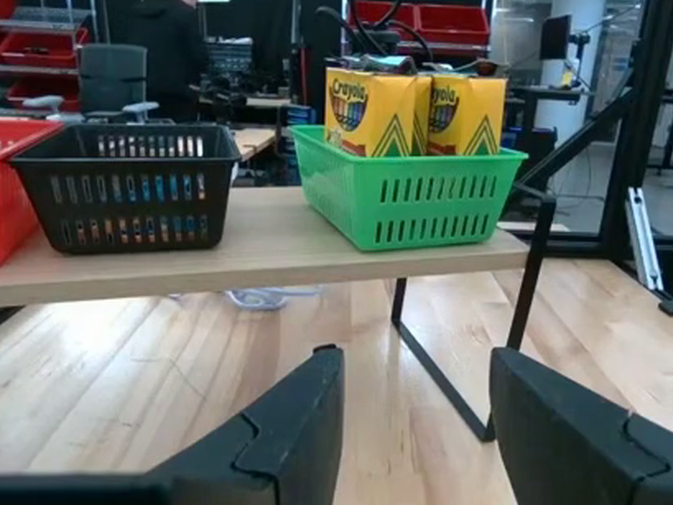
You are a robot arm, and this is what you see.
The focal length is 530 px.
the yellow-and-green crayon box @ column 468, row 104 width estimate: 42 millimeters
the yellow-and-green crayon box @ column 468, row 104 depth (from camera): 306 millimeters
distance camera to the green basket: 302 millimeters
